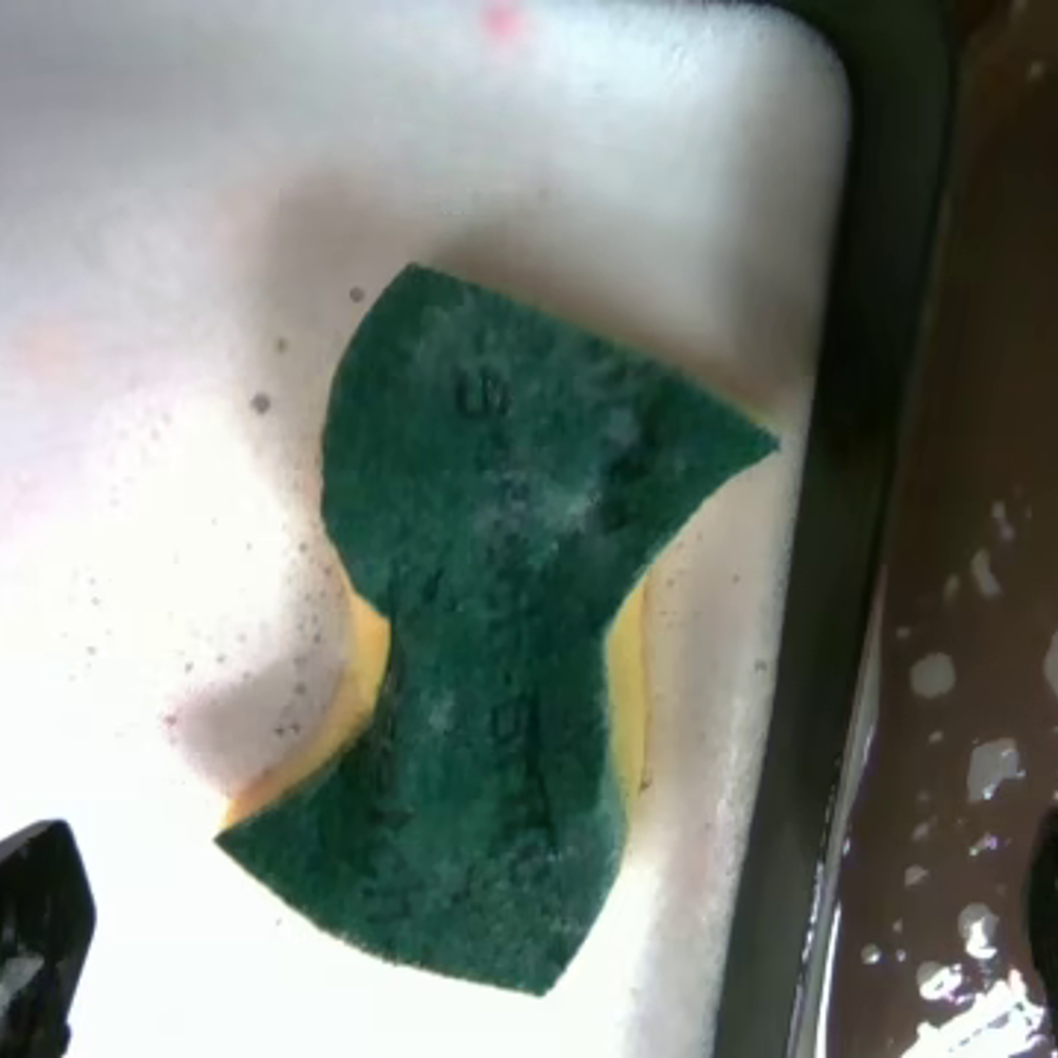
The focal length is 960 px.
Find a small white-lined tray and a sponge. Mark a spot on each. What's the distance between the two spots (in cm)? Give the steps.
Small white-lined tray: at (33, 351), depth ≈ 17.6 cm
Sponge: at (489, 677), depth ≈ 16.7 cm
Difference in the image plane ≈ 10.3 cm
Depth difference = 17.6 - 16.7 = 0.9 cm
Distance = sqrt(difference in the image plane^2 + depth difference^2) = sqrt(10.3^2 + 0.9^2) = 10.3 cm
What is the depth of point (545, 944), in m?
0.173
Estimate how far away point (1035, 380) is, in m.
0.197
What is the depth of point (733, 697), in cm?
19.2
